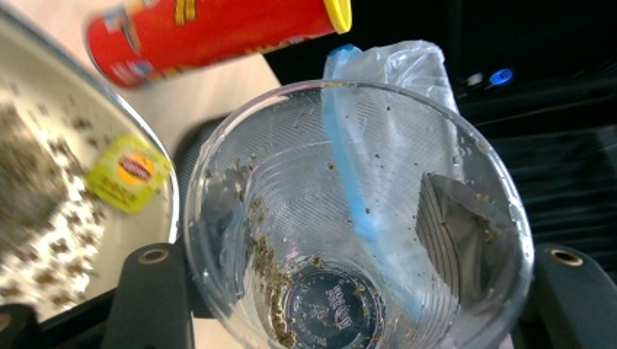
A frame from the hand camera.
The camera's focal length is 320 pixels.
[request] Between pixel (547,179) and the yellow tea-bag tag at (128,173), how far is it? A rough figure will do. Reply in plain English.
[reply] A straight line from the yellow tea-bag tag at (128,173) to pixel (547,179) would be 2.2 m long.
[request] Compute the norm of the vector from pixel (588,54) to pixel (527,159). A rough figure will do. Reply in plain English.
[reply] Taking depth into account, pixel (588,54) and pixel (527,159) are 0.6 m apart.
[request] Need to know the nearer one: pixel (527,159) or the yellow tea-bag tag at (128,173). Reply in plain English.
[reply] Looking at pixel (527,159) and the yellow tea-bag tag at (128,173), the camera sits closer to the yellow tea-bag tag at (128,173).
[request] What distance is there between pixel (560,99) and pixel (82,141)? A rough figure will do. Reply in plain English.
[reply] A string stretched from pixel (560,99) to pixel (82,141) would measure 1.8 m.
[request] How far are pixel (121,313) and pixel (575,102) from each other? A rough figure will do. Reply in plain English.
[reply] A straight line from pixel (121,313) to pixel (575,102) would be 1.8 m long.
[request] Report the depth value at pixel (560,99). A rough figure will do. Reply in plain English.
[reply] From the viewpoint of this photo, pixel (560,99) is 1.4 m away.
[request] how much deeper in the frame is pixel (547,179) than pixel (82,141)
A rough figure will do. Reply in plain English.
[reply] Compared with pixel (82,141), pixel (547,179) is farther from the lens by 1.6 m.
